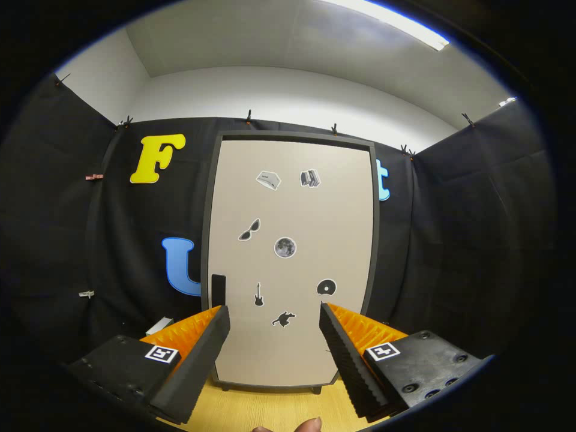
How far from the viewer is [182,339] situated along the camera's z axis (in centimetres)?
7.9

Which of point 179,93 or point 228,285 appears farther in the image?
point 179,93

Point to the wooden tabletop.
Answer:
(270, 408)

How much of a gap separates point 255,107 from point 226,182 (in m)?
1.019

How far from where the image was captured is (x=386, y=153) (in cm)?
107.5

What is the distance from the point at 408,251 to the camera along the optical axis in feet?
3.386

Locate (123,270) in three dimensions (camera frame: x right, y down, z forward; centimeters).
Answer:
(-84.3, 31.3, 71.0)

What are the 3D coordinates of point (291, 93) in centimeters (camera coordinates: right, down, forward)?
(4.2, -102.5, 117.6)

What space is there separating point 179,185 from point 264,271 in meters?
0.718

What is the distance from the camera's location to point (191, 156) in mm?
862

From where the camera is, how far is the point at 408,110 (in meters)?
1.398

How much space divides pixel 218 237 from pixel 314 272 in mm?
214

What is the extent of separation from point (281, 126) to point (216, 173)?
765 millimetres

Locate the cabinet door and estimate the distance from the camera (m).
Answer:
[291, 264], 0.387 m

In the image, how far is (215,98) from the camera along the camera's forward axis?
3.481ft

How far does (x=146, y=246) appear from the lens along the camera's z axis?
2.508 ft

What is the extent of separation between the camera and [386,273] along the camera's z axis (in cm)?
99.7

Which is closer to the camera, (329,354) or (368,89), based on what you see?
(329,354)

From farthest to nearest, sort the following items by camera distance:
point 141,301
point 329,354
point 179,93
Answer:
point 179,93 → point 141,301 → point 329,354
